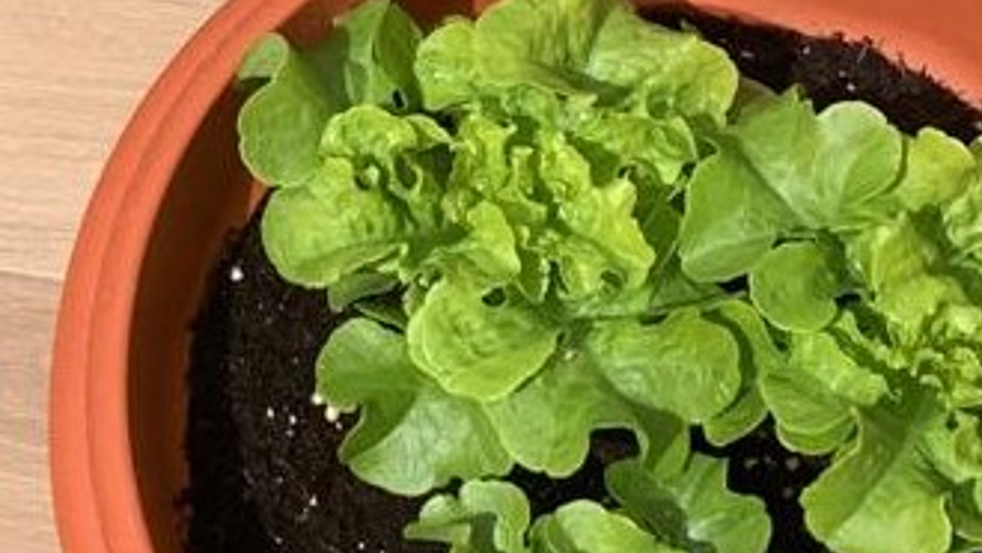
**Tell me the distance from the camera to the green leaf at <784, 179>. In centimeters, please.**
The z-distance from the camera to the green leaf at <784, 179> is 104.7 centimeters.

